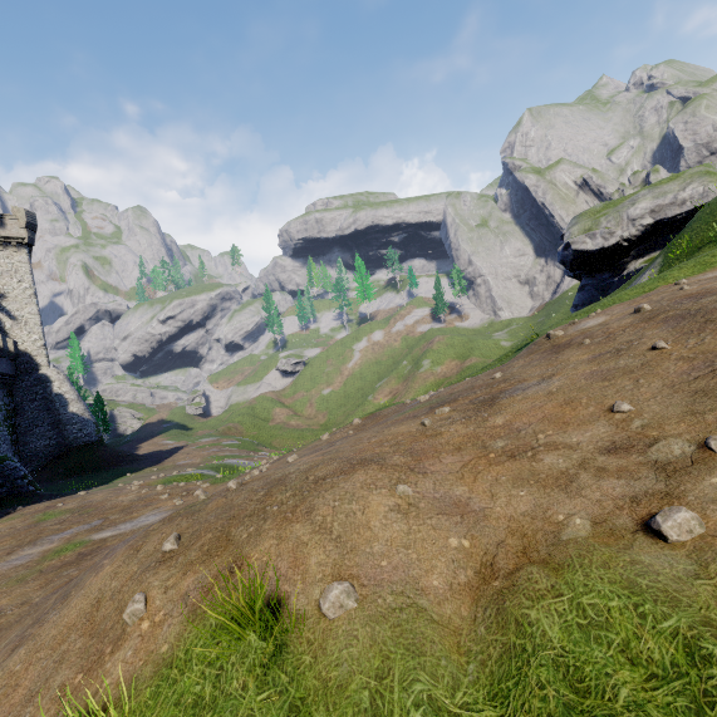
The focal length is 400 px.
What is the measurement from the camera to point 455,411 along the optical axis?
6.98m

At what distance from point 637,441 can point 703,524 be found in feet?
4.41

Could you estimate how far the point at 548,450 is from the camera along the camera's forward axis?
4.66m

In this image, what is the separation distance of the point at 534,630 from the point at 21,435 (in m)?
45.9

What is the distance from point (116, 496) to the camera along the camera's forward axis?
15.5 metres

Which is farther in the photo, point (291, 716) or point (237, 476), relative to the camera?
point (237, 476)

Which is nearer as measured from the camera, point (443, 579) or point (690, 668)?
point (690, 668)

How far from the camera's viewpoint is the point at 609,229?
26.1m

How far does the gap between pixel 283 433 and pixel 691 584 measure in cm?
6210

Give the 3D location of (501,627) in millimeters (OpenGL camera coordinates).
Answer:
(1066, -2001, -2881)

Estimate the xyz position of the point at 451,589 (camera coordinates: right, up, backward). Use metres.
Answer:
(0.80, -1.98, -3.33)

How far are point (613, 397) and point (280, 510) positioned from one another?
451 centimetres

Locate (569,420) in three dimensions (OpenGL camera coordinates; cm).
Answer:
(276, -82, -516)

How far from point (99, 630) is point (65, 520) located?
12.0m

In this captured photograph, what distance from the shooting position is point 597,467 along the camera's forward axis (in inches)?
160

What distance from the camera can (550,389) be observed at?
6.36 metres

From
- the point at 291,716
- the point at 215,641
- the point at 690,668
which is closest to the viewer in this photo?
the point at 690,668

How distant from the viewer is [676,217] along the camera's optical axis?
23784mm

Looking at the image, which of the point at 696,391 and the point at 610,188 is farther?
the point at 610,188

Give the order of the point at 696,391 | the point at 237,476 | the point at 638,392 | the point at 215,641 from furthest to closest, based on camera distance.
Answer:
the point at 237,476, the point at 638,392, the point at 696,391, the point at 215,641

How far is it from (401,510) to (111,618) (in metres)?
3.17

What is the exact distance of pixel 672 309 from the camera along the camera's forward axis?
771 centimetres

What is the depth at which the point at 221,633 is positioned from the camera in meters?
3.08
